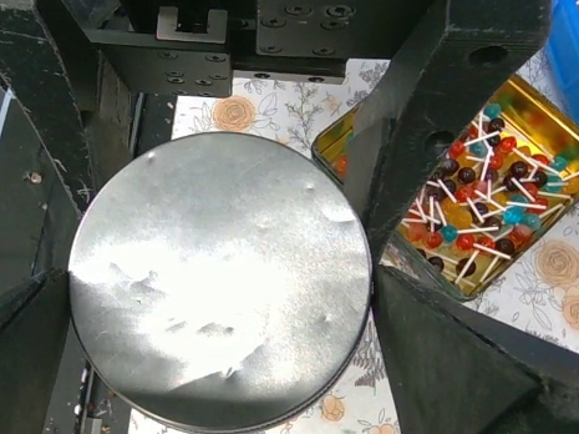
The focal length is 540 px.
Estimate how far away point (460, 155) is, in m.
0.460
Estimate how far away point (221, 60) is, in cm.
16.9
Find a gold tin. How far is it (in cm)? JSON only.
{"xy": [549, 135], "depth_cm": 44.9}
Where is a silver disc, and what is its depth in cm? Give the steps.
Position in the image: (219, 268)
Edges: (220, 134), (220, 433)
Span in pixels = 433 - 134 = 299 px
Real span ≈ 8.1 cm
Depth = focal length · real span / span in pixels = 540 · 8.1 / 299 = 14.6 cm
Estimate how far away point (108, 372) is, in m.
0.136
